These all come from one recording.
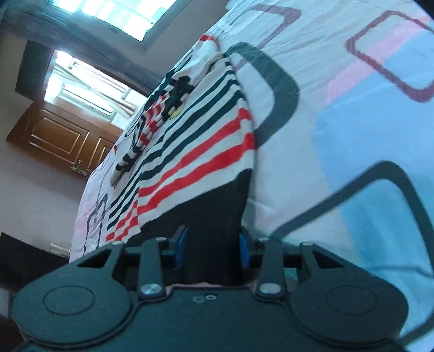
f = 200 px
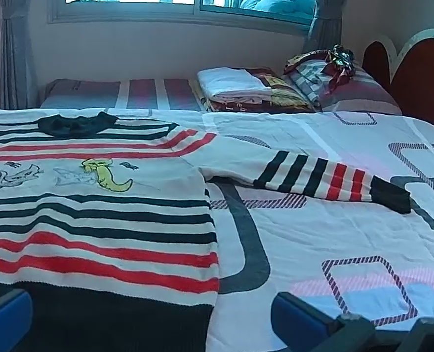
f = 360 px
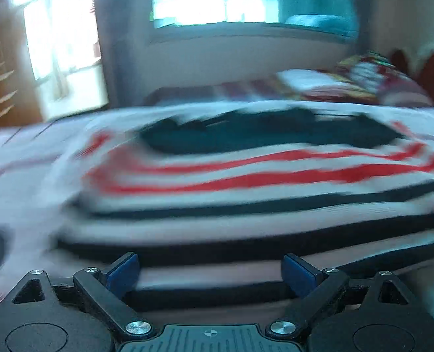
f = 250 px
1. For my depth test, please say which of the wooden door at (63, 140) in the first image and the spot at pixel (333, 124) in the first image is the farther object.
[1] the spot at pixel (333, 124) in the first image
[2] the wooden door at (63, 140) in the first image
[2]
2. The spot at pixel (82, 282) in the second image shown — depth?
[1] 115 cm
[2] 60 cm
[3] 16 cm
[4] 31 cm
[4]
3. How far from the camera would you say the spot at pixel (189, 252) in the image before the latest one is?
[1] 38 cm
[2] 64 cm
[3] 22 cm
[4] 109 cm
[1]
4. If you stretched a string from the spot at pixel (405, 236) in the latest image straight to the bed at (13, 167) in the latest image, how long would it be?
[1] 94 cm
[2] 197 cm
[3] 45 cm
[3]
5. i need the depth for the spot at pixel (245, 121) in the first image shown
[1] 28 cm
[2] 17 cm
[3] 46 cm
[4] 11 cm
[2]
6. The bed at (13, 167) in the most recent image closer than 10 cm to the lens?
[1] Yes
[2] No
[2]
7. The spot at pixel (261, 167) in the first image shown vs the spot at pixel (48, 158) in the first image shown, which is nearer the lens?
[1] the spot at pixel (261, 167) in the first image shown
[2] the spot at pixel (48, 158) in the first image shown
[1]
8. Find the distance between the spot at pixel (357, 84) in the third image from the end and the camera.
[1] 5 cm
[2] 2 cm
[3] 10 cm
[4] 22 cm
[3]
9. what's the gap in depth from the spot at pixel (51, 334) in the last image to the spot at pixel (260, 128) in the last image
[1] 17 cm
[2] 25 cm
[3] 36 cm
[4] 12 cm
[2]
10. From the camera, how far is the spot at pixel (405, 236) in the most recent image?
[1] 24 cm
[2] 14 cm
[2]
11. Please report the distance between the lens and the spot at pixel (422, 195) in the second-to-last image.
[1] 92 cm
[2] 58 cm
[2]
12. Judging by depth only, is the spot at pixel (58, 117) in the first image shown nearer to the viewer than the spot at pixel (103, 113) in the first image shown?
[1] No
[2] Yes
[2]
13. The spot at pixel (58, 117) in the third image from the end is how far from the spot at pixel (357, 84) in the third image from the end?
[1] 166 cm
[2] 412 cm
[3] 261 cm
[3]
